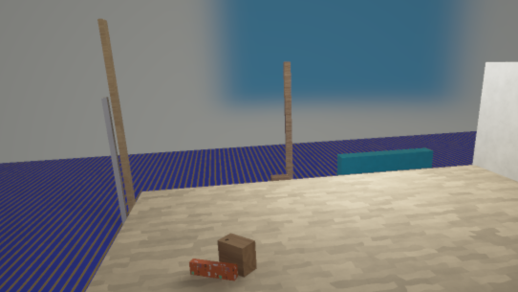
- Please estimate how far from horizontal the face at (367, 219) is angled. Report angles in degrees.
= 0
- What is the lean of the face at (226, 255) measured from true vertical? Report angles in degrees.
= 0
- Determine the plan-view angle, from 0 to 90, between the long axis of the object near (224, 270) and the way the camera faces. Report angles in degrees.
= 70
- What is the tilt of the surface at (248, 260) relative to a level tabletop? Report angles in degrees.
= 90
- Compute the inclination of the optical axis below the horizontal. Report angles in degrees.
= 12
